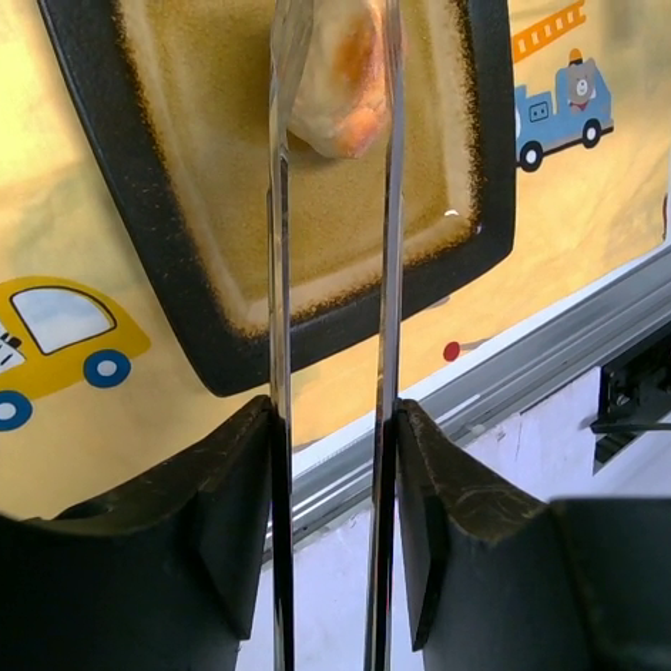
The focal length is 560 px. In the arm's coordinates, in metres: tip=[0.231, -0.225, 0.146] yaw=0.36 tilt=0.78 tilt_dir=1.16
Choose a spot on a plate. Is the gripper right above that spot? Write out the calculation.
Plate: pixel (183, 299)
Where the gripper would land: (197, 311)
Gap right in the picture ≈ -0.006 m
Gap up in the picture ≈ 0.007 m
Picture right, in the arm's axes = (cos(yaw), sin(yaw)) = (cos(0.36), sin(0.36)) = (0.936, 0.352)
Picture up, in the arm's axes = (-sin(yaw), cos(yaw)) = (-0.352, 0.936)
Move = gap right × picture right + gap up × picture up = -0.006 × (0.936, 0.352) + 0.007 × (-0.352, 0.936) = (-0.008, 0.004) m
Goal = tip + move = (0.231, -0.225) + (-0.008, 0.004) = (0.223, -0.221) m
Distance to move = √((-0.008)² + 0.004²) = 0.009 m
Lined up (within 0.02 m)? 0.009 < 0.02, so yes
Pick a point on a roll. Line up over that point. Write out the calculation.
Roll: pixel (339, 79)
Where the gripper would land: (197, 311)
Gap right in the picture ≈ 0.051 m
Gap up in the picture ≈ 0.089 m
Picture right, in the arm's axes = (cos(yaw), sin(yaw)) = (cos(0.36), sin(0.36)) = (0.936, 0.352)
Picture up, in the arm's axes = (-sin(yaw), cos(yaw)) = (-0.352, 0.936)
Move = gap right × picture right + gap up × picture up = 0.051 × (0.936, 0.352) + 0.089 × (-0.352, 0.936) = (0.016, 0.101) m
Goal = tip + move = (0.231, -0.225) + (0.016, 0.101) = (0.247, -0.124) m
Distance to move = √(0.016² + 0.101²) = 0.102 m
Lined up to begin with (within 0.02 m)? 0.102 ≥ 0.02, so no
